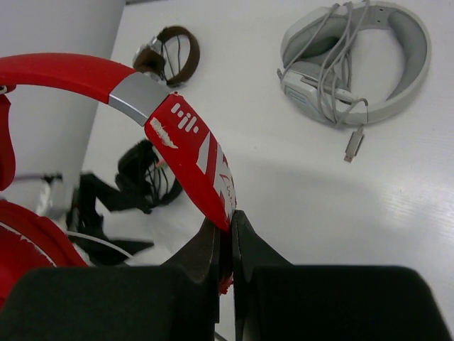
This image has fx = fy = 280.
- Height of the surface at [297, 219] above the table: 0 in.
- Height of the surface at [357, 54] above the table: 0 in.
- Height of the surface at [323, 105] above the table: 3 in.
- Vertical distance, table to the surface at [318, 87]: 4 in.
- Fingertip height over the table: 13 in.
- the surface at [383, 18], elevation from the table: 1 in.
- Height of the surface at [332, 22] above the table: 3 in.
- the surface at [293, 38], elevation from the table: 4 in.
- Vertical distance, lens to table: 18 in.
